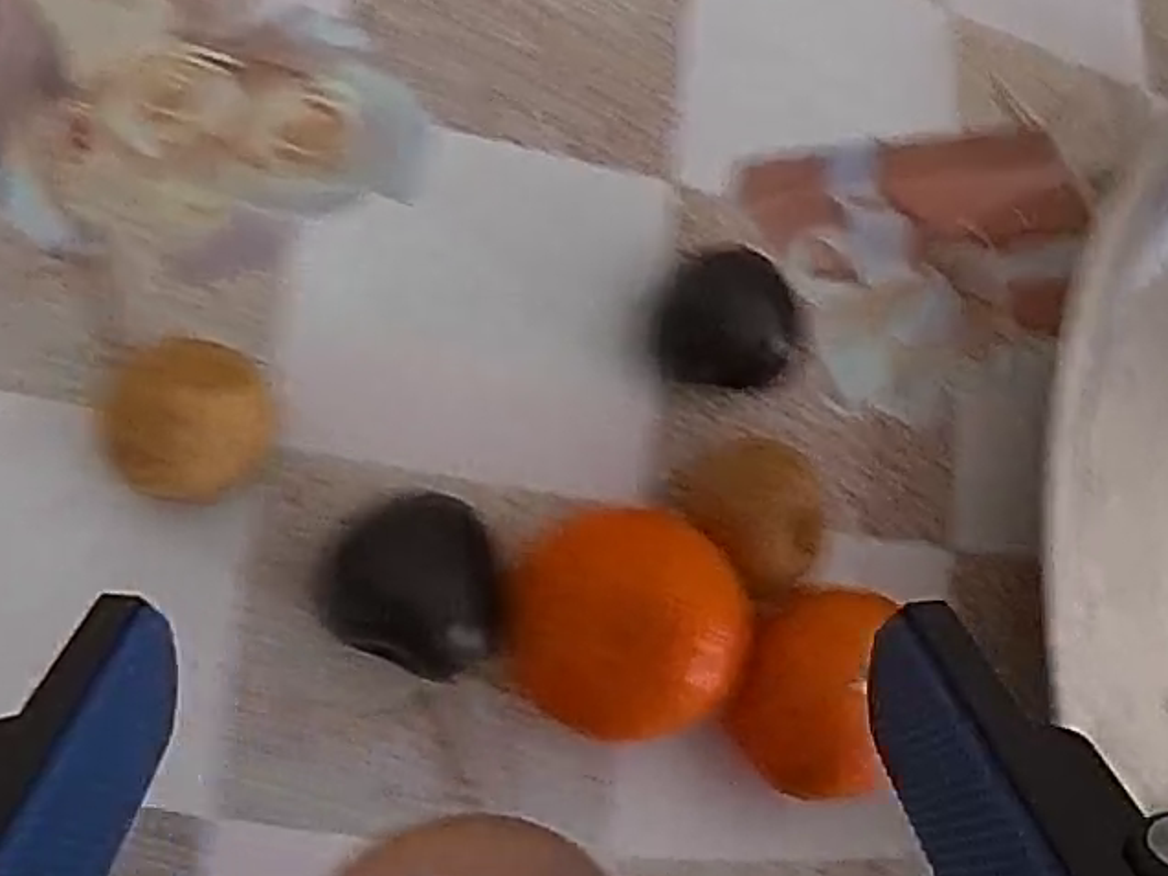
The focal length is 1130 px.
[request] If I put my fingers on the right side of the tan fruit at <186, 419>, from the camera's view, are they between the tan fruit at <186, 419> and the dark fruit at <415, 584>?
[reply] yes
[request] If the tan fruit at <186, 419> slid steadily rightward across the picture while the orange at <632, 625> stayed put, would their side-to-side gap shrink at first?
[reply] yes
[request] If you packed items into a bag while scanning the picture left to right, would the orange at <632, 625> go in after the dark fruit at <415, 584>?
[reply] yes
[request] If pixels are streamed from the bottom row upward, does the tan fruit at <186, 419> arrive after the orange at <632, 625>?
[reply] yes
